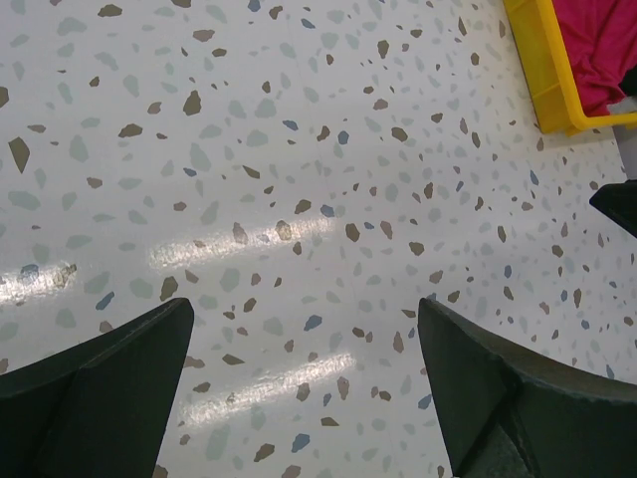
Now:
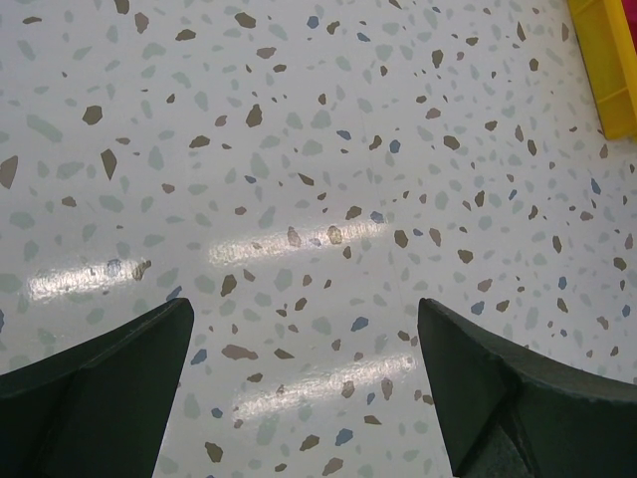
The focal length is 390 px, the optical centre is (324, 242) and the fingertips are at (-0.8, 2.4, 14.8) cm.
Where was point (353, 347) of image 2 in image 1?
[307, 347]
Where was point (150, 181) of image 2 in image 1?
[73, 175]
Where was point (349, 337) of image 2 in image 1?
[303, 336]
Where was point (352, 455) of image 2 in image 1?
[310, 461]
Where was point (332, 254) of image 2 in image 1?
[282, 250]
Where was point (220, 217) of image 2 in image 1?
[157, 213]
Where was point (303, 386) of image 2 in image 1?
[255, 393]
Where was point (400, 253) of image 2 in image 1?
[352, 247]
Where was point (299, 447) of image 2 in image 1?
[252, 458]
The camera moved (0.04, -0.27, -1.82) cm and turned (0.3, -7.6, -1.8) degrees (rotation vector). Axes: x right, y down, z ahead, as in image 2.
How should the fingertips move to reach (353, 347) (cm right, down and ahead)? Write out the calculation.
Match in image 1: (307, 347)
Lens distortion: small
With the camera's turn undone = (307, 347) rotated by (-0.3, 7.6, 1.8) degrees = (355, 350)
Parallax in y = 350 - 347 = 3 px, too small to triangulate
Depth by eye ≈ 36.7 cm
Right of the camera = (x - centre x) * depth / focal length = (353 - 324) * 36.7 / 390 = 2.7 cm
Down from the camera = (y - centre y) * depth / focal length = (347 - 242) * 36.7 / 390 = 9.9 cm
From the fingertips = (right, down, depth) - fingertips = (2.7, 9.9, 36.7) - (-0.8, 2.4, 14.8) = (3.5, 7.5, 21.9) cm
Is that point where the fingertips would close? no
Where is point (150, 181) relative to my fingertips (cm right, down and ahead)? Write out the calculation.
Match in image 1: (73, 175)
Lens distortion: small
With the camera's turn undone = (73, 175) rotated by (-0.3, 7.6, 1.8) degrees = (143, 175)
Parallax in x = 143 - 150 = -7 px, too small to triangulate
Depth by eye ≈ 33.8 cm
Right of the camera = (x - centre x) * depth / focal length = (150 - 324) * 33.8 / 390 = -15.1 cm
Down from the camera = (y - centre y) * depth / focal length = (181 - 242) * 33.8 / 390 = -5.3 cm
From the fingertips = (right, down, depth) - fingertips = (-15.1, -5.3, 33.8) - (-0.8, 2.4, 14.8) = (-14.3, -7.7, 19.0) cm
Is that point where the fingertips would close? no
